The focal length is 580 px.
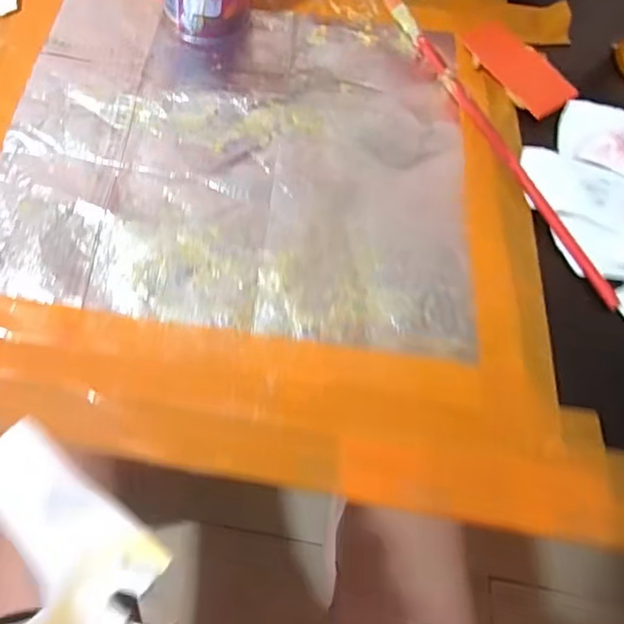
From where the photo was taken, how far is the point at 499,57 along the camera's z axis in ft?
1.379

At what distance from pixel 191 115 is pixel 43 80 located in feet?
0.324

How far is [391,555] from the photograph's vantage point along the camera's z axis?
1.663 feet

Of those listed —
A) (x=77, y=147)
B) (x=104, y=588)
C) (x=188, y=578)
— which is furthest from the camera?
(x=188, y=578)

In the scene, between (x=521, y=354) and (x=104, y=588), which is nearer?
(x=104, y=588)

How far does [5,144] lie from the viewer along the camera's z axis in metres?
0.320

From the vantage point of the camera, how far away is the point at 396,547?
1.661 feet

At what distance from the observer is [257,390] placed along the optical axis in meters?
0.307

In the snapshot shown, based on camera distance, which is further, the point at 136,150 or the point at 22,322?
the point at 136,150

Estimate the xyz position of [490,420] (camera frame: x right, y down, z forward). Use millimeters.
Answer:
(89, 53, 328)

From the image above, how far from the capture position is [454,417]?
0.323m

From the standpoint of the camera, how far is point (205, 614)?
3.026 ft

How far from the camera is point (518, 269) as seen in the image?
364 mm

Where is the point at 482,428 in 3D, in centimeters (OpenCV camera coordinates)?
(8.5, 5.7, 32.5)

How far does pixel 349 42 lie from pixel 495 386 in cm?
24.5

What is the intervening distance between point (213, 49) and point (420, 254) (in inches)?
7.78

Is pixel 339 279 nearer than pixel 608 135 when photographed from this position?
Yes

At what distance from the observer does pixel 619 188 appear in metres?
0.380

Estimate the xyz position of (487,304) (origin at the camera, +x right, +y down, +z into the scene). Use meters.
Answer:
(0.097, -0.007, 0.351)

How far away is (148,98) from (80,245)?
111mm

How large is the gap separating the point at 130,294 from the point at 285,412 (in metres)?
0.103

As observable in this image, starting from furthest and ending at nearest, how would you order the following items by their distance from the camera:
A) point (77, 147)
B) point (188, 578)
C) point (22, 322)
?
point (188, 578) > point (77, 147) > point (22, 322)

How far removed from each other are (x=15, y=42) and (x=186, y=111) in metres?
0.128
